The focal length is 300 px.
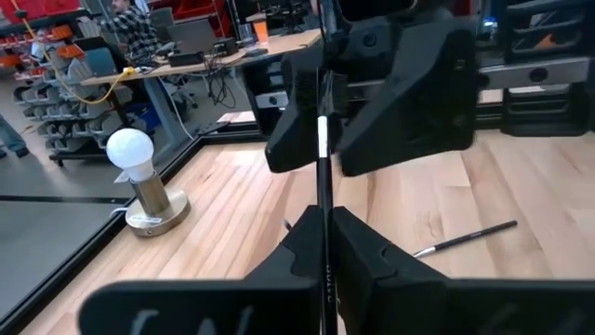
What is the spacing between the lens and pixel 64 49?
7.503 feet

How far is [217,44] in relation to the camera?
1969 millimetres

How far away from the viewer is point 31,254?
5.997ft

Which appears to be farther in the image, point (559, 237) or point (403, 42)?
point (559, 237)

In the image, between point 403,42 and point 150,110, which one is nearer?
point 403,42

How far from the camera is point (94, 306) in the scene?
1.35 inches

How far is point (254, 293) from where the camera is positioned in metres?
0.035

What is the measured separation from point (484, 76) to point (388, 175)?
34.6 cm

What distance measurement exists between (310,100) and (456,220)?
309mm

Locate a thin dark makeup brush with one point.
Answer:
[323,177]

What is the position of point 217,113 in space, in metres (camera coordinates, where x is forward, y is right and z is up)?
(3.209, -0.882, 0.609)

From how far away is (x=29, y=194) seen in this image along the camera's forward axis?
251.4cm

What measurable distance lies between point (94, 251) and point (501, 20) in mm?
538

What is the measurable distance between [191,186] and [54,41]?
265.2 centimetres

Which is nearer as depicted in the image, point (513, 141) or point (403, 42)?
point (403, 42)

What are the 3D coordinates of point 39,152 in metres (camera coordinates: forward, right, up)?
(2.985, -2.608, 0.181)

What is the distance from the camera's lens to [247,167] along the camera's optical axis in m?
0.577

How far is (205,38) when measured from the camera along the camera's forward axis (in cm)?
210.4
